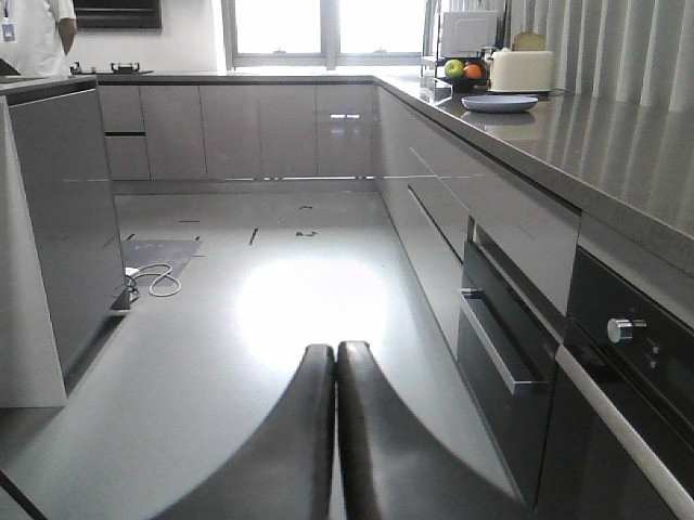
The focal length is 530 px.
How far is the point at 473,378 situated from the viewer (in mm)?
1475

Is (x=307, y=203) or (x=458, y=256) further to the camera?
(x=307, y=203)

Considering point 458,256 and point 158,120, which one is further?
point 158,120

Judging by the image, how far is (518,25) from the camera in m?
2.659

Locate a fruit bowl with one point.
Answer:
(465,73)

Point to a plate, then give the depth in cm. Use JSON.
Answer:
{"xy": [499, 102], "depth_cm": 161.0}

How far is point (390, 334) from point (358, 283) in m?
0.485

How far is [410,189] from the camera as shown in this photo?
2.436 metres

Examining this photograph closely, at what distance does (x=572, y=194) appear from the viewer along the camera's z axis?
0.812 meters

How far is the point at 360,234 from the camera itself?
10.074 feet

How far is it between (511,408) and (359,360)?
3.908ft

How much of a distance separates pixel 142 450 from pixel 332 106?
2838 millimetres

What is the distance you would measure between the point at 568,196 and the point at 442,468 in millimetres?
836

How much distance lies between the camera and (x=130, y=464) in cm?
136.6

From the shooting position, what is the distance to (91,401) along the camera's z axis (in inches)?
63.77

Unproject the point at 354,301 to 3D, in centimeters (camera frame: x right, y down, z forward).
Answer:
(8.3, 27.4, 224.8)

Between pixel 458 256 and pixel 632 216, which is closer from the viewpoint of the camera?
pixel 632 216

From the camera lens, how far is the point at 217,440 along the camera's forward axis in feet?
4.732

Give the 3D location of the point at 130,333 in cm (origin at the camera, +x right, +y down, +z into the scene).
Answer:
(-75.9, 36.0, 201.0)
